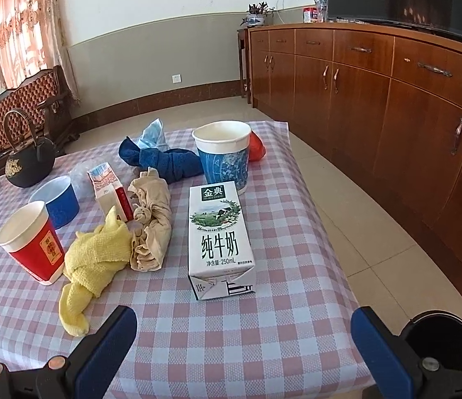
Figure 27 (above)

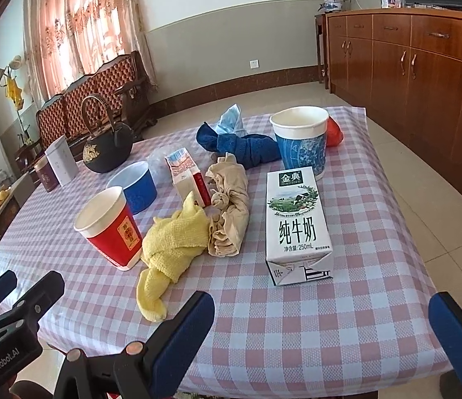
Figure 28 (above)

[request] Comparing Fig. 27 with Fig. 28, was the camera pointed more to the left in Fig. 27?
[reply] no
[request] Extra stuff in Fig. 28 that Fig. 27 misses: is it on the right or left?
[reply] left
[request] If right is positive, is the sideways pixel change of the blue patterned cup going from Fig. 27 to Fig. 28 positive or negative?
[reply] positive
